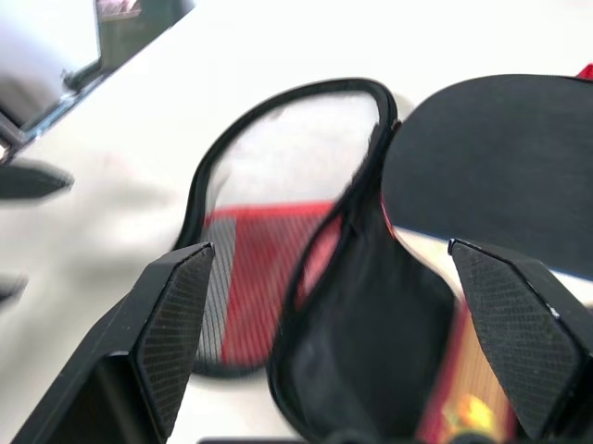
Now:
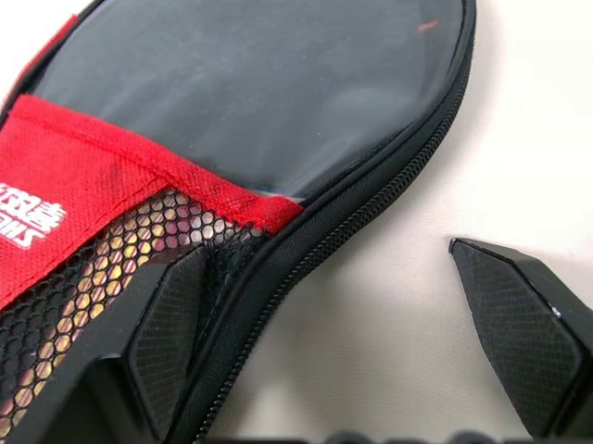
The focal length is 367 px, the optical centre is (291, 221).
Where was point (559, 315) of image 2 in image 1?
on the gripper
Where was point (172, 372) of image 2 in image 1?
on the gripper
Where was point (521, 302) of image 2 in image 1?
on the gripper
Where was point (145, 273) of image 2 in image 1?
on the gripper
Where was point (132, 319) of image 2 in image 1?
on the gripper
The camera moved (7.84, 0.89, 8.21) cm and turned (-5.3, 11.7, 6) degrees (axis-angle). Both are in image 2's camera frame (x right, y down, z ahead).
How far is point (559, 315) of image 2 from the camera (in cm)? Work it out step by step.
Match in image 1: it moves with the camera, so can't triangulate
Depth by eye ≈ 6.3 cm
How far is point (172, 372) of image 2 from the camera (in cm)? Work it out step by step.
Match in image 1: it moves with the camera, so can't triangulate
Depth by eye ≈ 7.3 cm
